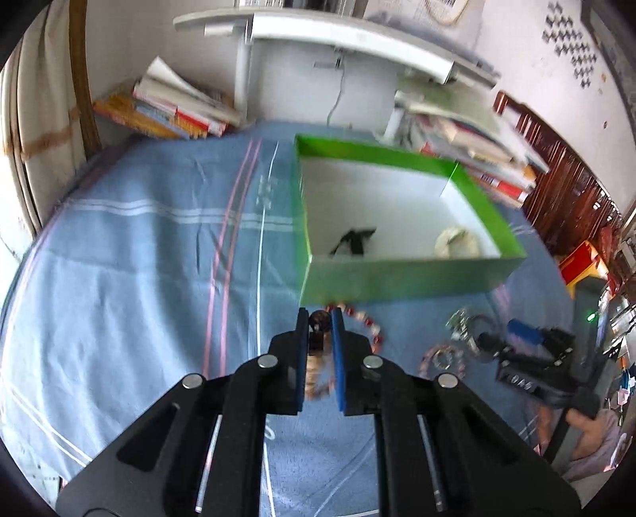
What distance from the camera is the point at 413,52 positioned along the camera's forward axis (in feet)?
0.651

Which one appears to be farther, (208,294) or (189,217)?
(189,217)

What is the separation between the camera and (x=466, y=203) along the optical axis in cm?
33.4

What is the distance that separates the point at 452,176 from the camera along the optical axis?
1.174ft

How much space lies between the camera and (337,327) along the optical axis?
10.3 centimetres

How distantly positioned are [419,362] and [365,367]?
0.164 meters

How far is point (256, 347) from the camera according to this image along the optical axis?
190 millimetres

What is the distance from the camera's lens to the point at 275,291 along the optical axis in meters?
0.228

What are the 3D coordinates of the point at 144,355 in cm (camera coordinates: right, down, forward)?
(-15.1, 9.0, 16.1)

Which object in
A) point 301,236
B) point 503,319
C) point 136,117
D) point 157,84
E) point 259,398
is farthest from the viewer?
point 136,117

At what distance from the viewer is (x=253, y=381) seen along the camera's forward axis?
0.066 m

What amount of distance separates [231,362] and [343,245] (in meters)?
0.167

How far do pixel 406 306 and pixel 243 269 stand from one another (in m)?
0.172

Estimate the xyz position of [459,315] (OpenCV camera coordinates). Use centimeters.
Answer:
(15.1, 6.7, 22.4)

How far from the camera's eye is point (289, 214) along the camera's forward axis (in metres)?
0.297

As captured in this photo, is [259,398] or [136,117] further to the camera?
[136,117]

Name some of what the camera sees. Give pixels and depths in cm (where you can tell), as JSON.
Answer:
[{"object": "green box", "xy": [397, 276], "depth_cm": 19.8}, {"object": "white desk", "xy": [338, 35]}, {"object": "brown bead bracelet", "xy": [315, 372]}]

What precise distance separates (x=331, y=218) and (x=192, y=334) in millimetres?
208
